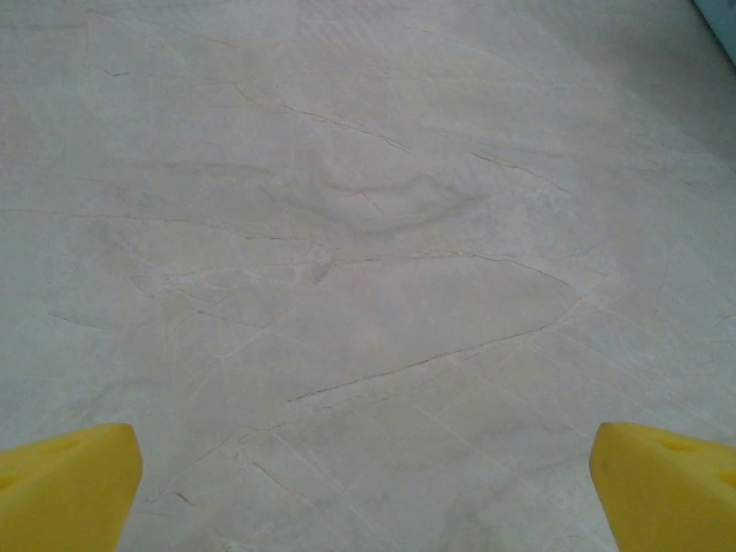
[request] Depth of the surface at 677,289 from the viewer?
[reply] About 0.180 m
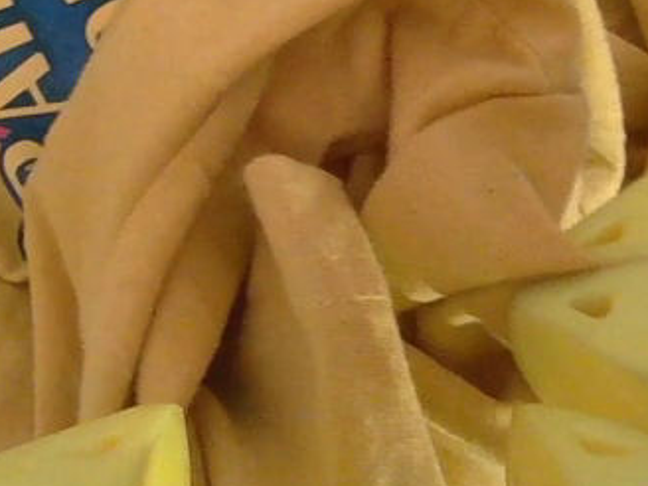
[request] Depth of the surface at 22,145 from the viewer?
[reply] About 0.186 m
